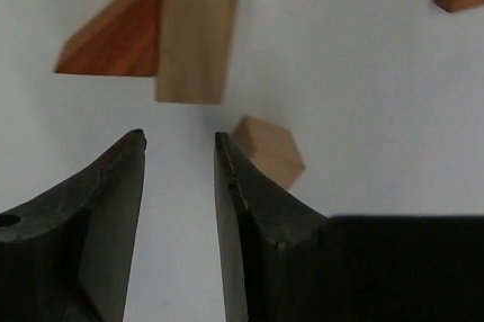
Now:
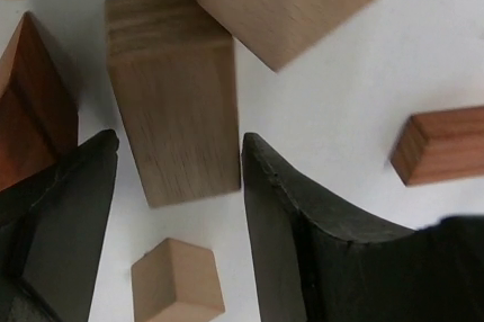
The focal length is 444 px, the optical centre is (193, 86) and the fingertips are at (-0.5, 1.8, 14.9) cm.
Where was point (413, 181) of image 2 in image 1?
[454, 7]
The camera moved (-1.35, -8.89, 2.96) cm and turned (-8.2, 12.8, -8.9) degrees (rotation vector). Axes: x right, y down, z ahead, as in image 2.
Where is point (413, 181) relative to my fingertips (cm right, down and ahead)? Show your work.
Same point in image 1: (454, 7)
Lens distortion: small
With the camera's turn undone = (454, 7) rotated by (8.2, -12.8, 8.9) degrees = (352, -18)
Parallax in y = -18 - 181 = -199 px
Pixels from centre = -18 - 86 = -104 px
Depth = (focal length · move down - pixels from centre · move ahead) / parallax = (444 · (-8.89) - (-104) · 2.96) / (-199) = (-3947.16 - (-307.84)) / (-199) = -3639.32 / (-199) = 18.3 cm
Right of the camera ≈ 9.2 cm
Down from the camera ≈ 4.0 cm
Offset = (right, down, depth) - fingertips = (9.2, 4.0, 18.3) - (-0.5, 1.8, 14.9) = (9.7, 2.2, 3.4) cm
Is that point where the fingertips would close? no
